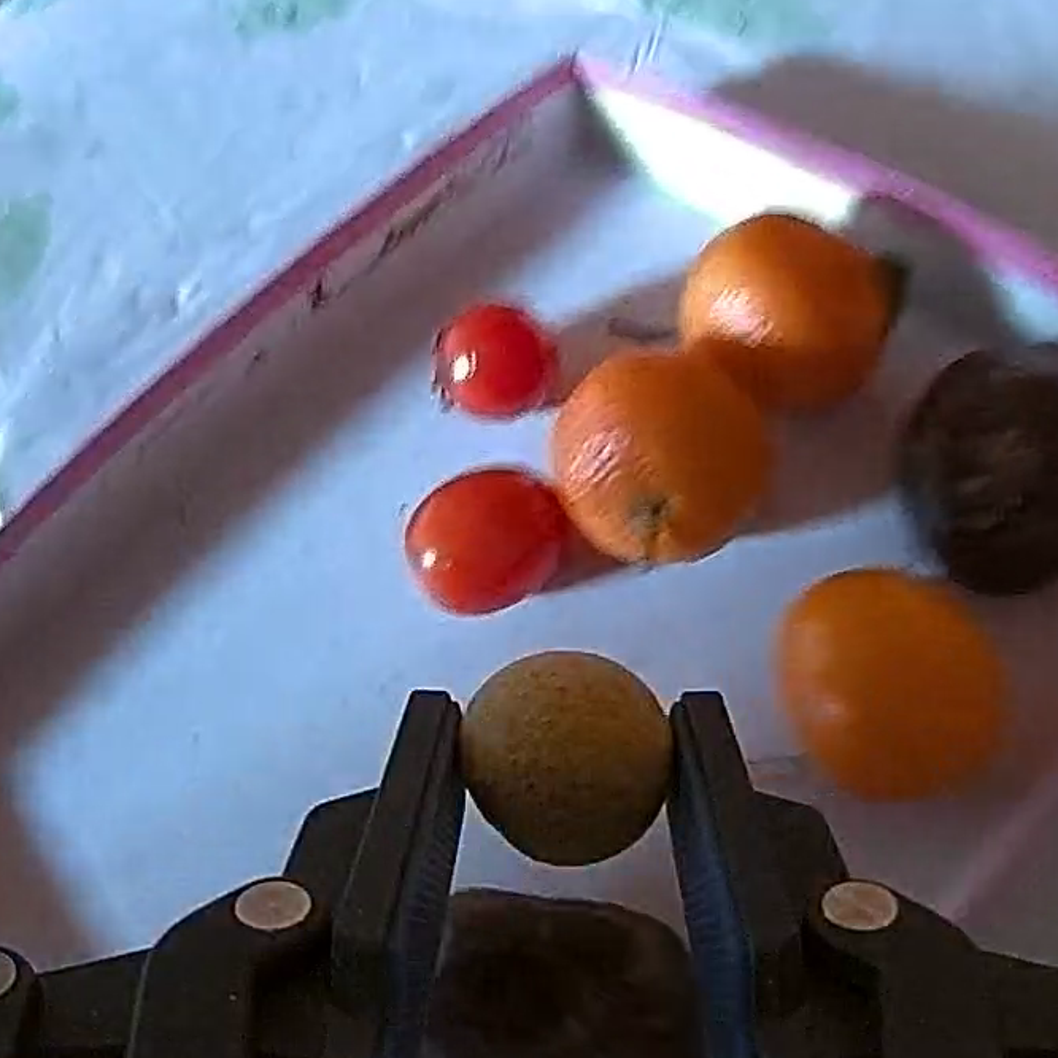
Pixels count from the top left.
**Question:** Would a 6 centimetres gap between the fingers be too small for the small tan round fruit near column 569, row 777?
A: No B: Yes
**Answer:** A

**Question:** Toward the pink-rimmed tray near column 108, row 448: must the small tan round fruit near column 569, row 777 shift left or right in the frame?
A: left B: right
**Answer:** A

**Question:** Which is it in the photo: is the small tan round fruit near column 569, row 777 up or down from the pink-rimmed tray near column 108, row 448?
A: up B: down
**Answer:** B

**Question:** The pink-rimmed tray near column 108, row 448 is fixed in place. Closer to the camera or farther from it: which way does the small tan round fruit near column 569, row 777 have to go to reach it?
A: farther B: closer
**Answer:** A

